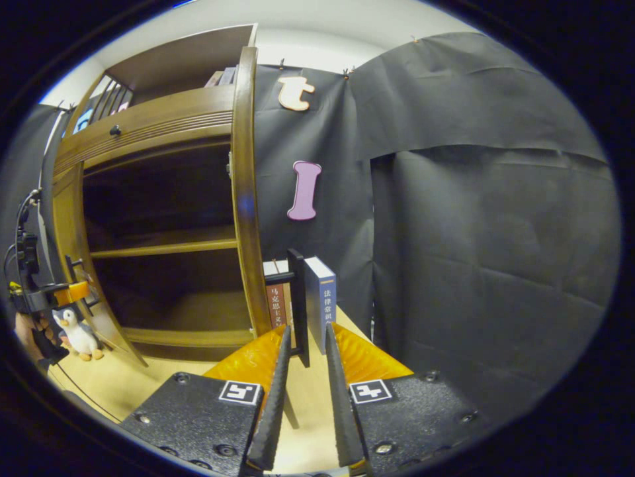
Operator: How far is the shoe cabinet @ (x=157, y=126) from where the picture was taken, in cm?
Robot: 26.1 cm
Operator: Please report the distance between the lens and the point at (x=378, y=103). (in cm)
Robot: 76.2 cm
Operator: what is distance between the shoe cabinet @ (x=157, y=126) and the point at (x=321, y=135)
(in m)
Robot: 0.878 m
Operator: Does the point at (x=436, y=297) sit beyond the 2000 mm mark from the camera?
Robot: No
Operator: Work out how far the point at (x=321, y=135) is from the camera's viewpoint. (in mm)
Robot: 991 mm
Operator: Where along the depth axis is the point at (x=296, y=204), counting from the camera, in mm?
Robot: 1048 mm
